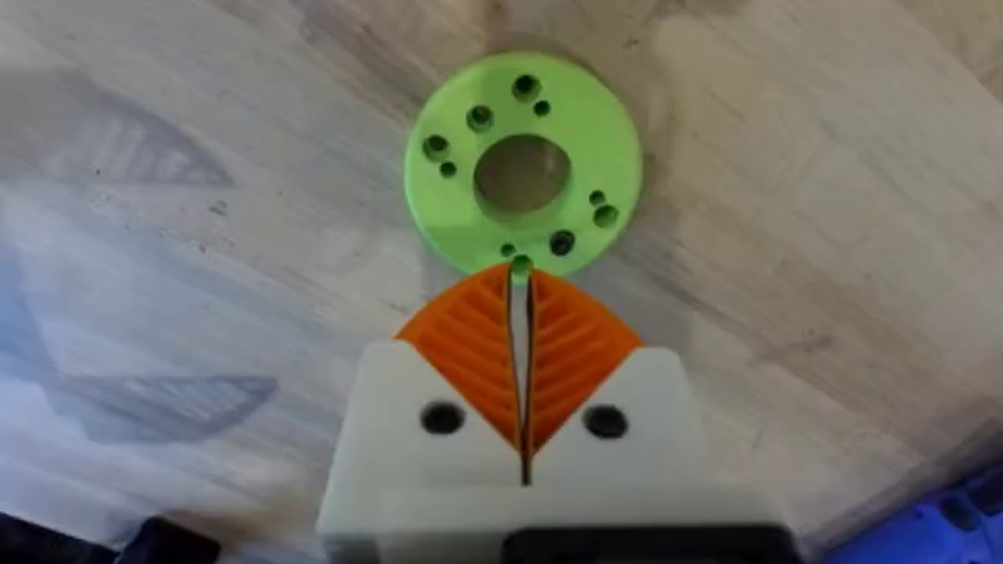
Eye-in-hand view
Q1. Does the lime-green holed disc fit in 4 cm of space side to side? Answer yes or no.
A1. No

